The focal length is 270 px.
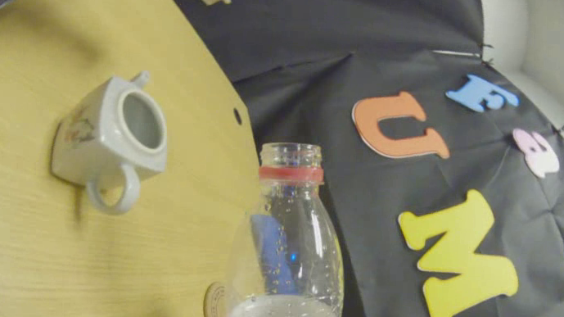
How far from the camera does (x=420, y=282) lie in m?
0.548

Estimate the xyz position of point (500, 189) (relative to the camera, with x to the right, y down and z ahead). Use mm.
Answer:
(670, 45, 631)

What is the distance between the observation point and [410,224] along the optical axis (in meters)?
0.639

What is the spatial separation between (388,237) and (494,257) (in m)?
0.325

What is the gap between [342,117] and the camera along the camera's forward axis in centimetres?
79.7

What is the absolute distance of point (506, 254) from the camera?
1.667ft

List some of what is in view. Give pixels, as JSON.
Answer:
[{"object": "open white teapot", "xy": [110, 130]}, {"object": "clear water bottle", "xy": [285, 273]}]

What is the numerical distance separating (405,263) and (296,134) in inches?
20.20

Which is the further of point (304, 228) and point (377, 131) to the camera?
point (377, 131)

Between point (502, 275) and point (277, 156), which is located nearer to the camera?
point (277, 156)

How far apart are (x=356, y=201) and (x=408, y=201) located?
14.8 centimetres

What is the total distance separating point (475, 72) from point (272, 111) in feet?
2.598

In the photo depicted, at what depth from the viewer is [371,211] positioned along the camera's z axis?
2.253 feet

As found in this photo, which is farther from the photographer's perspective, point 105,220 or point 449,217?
point 449,217

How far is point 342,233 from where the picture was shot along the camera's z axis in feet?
2.217

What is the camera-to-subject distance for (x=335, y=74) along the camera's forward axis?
0.853 metres

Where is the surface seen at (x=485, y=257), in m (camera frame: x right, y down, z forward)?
(0.552, 0.249, 0.526)

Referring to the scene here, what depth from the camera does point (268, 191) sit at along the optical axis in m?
0.119
